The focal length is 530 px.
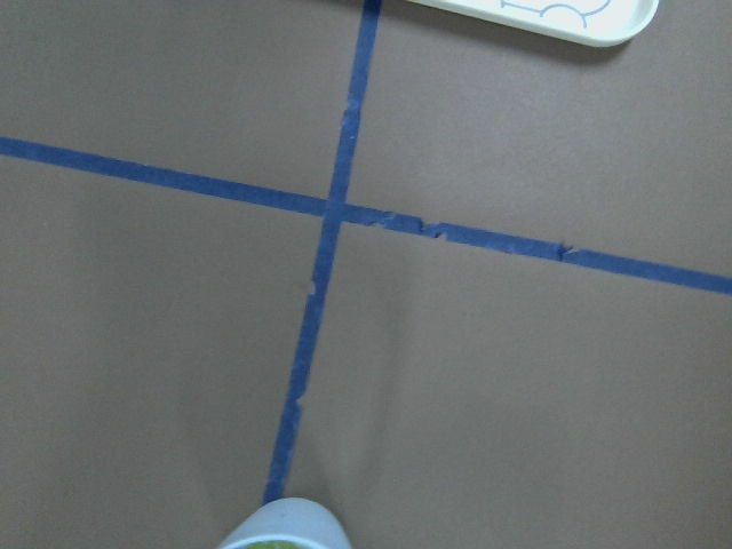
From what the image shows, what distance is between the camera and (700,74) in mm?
309

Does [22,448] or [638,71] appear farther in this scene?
[638,71]

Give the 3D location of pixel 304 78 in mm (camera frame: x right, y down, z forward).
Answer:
(-35, -109, 296)

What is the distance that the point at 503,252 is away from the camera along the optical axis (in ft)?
0.953

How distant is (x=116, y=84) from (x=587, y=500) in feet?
1.111

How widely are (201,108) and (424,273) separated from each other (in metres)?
0.153

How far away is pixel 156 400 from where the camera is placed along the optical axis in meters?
0.273

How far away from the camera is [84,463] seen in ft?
0.879

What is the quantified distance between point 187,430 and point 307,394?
64mm

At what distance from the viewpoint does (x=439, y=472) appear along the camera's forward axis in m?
0.276

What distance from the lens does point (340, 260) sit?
0.938 feet

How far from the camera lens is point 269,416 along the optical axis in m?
0.275

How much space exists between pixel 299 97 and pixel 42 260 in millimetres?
162

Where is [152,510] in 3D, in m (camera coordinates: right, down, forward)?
(-0.109, 0.120, 0.267)

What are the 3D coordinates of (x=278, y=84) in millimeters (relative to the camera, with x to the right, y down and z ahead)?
(-50, -105, 295)

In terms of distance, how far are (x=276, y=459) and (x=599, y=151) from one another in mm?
245

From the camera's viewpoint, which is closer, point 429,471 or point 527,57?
point 429,471

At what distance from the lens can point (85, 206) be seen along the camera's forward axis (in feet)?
0.927

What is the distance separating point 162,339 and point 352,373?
3.98 inches

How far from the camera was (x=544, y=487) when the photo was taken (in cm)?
27.7

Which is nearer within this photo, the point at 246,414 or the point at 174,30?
the point at 246,414
